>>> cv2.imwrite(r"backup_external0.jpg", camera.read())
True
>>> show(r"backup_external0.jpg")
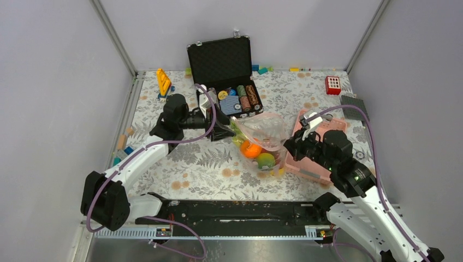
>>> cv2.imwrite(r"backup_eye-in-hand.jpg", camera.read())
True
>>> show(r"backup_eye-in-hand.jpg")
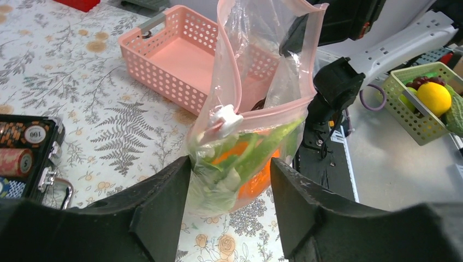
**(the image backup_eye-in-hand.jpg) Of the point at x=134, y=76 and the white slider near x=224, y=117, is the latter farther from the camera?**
nope

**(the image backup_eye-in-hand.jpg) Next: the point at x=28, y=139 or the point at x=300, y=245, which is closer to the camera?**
the point at x=300, y=245

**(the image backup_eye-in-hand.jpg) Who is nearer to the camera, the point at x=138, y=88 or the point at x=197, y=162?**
the point at x=197, y=162

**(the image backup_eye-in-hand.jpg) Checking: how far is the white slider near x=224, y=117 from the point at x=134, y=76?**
42.3 cm

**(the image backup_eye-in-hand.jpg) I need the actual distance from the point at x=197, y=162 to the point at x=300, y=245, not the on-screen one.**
7.6 cm

